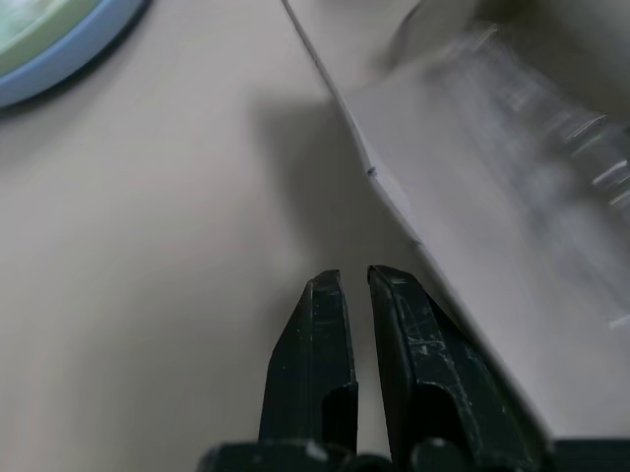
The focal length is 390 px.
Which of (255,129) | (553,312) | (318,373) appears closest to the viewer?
(318,373)

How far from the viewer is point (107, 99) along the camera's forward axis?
0.590 ft

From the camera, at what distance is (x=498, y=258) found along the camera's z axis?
117 mm

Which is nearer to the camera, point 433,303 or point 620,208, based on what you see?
point 433,303

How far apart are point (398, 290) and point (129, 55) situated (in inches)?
7.03

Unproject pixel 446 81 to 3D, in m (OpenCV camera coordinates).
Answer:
(0.046, -0.055, 0.135)

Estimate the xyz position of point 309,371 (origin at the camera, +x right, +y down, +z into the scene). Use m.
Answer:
(-0.001, 0.021, 0.062)

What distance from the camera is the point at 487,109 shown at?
130 millimetres

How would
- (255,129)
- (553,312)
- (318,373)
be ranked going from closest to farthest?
1. (318,373)
2. (553,312)
3. (255,129)

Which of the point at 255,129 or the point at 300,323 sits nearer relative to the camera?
the point at 300,323

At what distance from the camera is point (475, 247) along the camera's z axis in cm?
11.8

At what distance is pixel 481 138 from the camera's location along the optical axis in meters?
0.128

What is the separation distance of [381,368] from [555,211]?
0.256ft

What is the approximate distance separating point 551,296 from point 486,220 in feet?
0.093

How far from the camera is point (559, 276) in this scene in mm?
112

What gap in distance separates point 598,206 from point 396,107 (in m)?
0.070

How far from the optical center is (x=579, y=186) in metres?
0.116

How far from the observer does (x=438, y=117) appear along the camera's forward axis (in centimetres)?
13.2

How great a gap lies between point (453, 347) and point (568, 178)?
0.084 metres

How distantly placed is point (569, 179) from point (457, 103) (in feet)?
0.142

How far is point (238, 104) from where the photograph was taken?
0.543ft

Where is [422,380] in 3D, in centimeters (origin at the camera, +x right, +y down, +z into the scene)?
(1.7, 2.2, 5.9)

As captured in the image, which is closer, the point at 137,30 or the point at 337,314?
the point at 337,314
